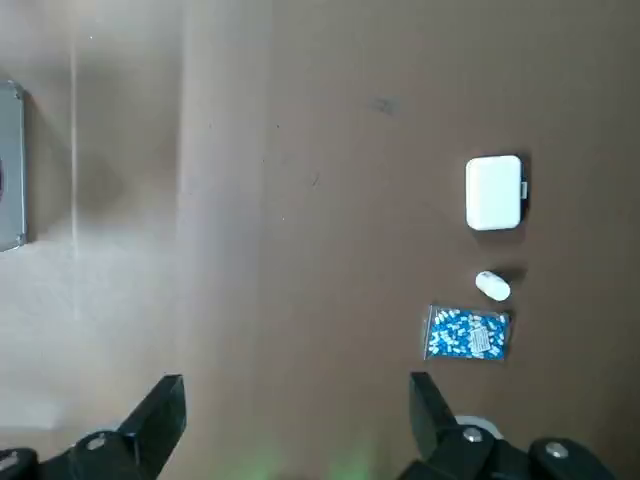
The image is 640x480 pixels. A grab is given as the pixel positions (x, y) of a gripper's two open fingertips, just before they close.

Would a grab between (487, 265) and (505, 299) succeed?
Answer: Yes

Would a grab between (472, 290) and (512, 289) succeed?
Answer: Yes

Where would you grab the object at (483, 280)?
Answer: [[481, 298], [502, 271]]

